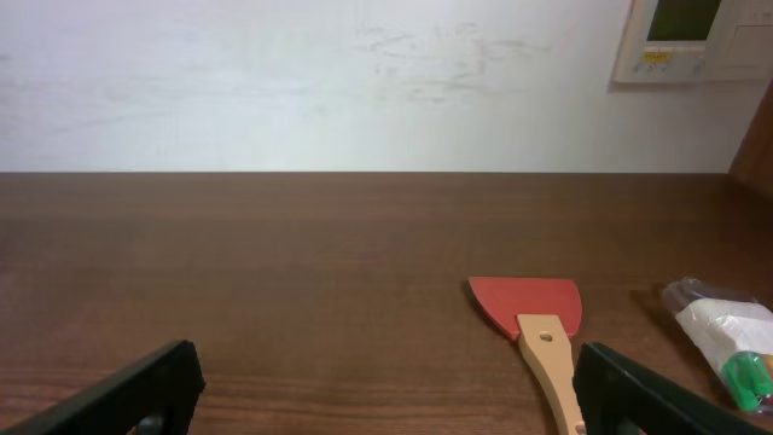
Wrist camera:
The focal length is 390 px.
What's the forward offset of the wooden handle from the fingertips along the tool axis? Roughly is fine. Something like 160 millimeters.
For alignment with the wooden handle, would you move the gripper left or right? I'd say right.
